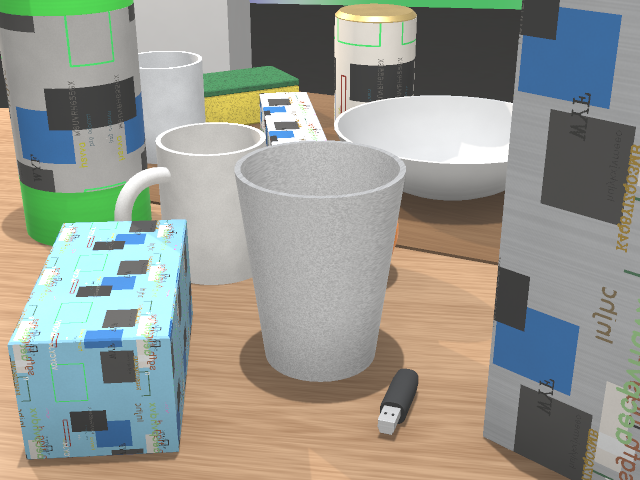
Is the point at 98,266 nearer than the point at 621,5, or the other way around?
the point at 621,5

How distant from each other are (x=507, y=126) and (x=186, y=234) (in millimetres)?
361

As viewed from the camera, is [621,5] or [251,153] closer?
[621,5]

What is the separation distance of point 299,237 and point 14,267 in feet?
0.824

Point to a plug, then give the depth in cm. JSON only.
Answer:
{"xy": [397, 400], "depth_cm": 42.1}

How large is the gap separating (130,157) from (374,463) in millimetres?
300

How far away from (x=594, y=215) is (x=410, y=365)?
6.38 inches

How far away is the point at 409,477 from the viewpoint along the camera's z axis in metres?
0.389

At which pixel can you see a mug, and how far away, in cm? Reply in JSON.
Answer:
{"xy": [201, 195], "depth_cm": 53.3}

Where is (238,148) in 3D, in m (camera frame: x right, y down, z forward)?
(-0.053, -0.060, 0.584)

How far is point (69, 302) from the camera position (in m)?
0.408

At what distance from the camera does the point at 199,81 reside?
751 millimetres

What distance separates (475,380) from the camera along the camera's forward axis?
45.9cm

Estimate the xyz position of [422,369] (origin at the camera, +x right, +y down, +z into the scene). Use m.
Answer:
(0.054, 0.068, 0.468)

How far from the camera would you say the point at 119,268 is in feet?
1.444

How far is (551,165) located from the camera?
34.6 cm

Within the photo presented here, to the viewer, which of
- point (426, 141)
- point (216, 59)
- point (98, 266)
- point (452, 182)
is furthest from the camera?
point (216, 59)

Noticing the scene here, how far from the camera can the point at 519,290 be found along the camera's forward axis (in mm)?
375

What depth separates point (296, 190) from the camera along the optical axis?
0.483 m
